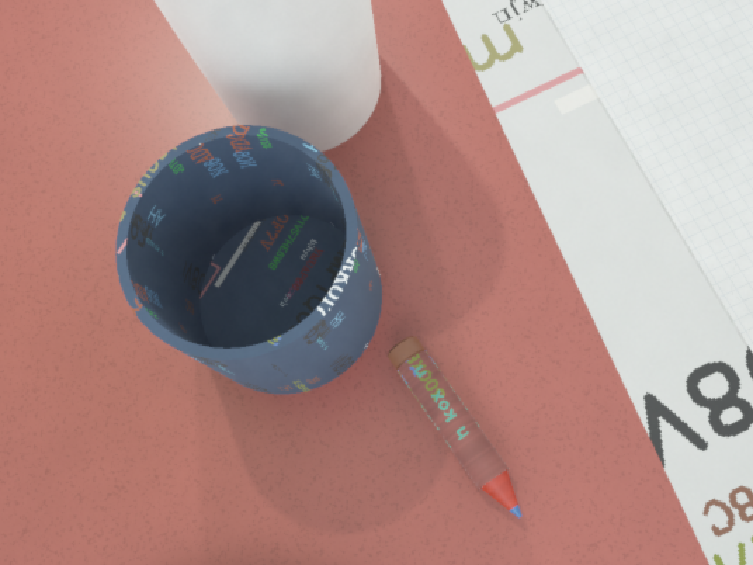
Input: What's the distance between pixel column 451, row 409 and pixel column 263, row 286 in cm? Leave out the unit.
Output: 10.5
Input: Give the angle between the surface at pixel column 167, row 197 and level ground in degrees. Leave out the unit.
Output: 90
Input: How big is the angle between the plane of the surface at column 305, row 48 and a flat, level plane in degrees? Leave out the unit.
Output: 89
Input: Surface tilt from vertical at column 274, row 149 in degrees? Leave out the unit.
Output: 0
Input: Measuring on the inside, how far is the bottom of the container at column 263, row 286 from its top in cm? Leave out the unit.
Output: 7.9
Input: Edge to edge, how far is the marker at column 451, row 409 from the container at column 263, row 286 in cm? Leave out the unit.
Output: 1.1
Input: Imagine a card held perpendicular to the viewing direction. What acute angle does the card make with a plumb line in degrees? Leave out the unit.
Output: 72
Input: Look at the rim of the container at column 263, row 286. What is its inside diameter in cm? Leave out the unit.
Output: 8.1
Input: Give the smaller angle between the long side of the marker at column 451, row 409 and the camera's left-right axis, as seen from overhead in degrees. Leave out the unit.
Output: 56
